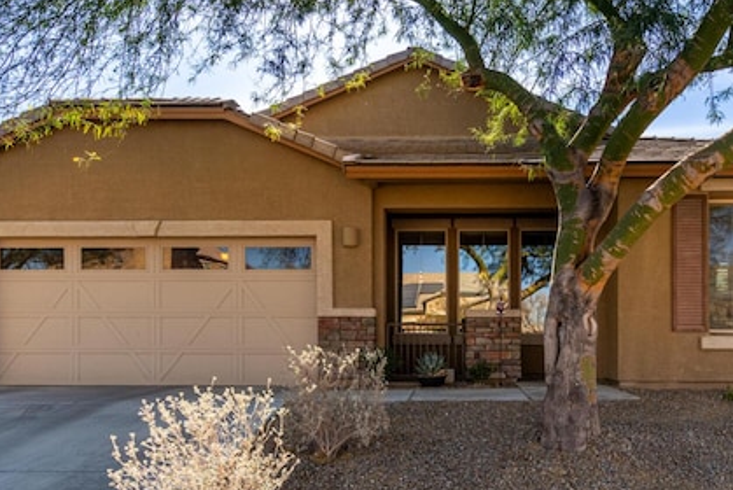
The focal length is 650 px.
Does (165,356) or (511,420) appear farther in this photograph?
(165,356)

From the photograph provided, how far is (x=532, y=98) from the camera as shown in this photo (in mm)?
6779

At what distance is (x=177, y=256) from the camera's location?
10666 millimetres

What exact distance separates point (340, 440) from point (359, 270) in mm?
4206

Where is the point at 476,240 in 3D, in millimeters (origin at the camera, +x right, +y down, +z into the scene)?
(1978, -75, 11458)

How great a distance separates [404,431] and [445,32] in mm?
4506

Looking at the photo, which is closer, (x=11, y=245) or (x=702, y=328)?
(x=702, y=328)

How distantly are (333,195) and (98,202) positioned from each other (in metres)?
3.67

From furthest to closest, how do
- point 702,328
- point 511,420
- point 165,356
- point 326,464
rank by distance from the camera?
point 165,356, point 702,328, point 511,420, point 326,464

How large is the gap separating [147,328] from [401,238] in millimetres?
4441

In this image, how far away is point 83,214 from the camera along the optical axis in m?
10.7

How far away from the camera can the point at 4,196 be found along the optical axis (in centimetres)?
1085

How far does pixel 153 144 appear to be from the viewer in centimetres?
1059

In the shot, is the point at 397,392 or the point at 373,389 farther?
the point at 397,392

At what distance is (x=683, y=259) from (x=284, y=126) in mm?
6161

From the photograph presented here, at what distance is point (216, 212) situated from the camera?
1038cm

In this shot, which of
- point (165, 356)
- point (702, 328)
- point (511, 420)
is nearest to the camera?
point (511, 420)

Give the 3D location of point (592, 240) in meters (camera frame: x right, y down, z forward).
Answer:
(2.19, -0.04, 6.11)

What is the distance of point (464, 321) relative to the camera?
1009cm

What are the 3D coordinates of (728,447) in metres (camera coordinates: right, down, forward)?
(3.56, 1.99, 5.95)

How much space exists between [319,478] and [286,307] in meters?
4.88

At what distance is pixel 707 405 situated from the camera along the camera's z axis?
300 inches

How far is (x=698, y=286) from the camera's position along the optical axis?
8.95m
